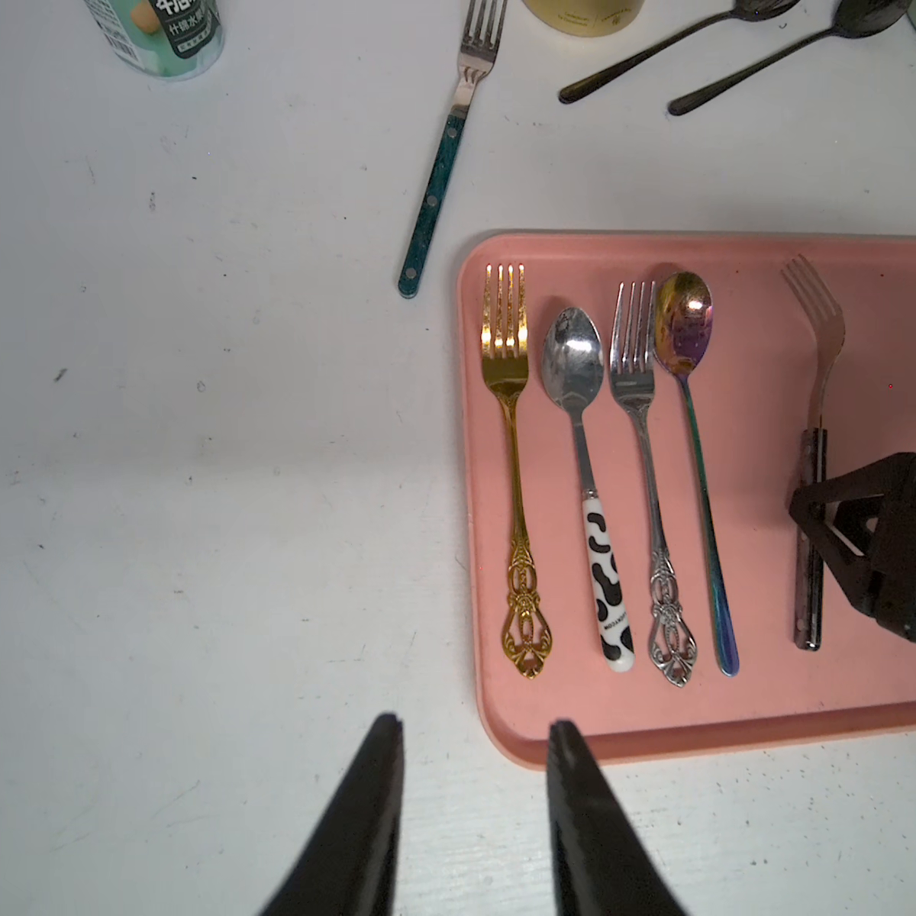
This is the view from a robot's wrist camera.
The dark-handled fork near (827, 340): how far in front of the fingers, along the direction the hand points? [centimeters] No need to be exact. 26
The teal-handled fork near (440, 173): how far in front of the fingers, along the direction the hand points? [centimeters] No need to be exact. 29
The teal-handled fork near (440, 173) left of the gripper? yes
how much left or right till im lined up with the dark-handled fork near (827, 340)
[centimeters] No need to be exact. 22 right
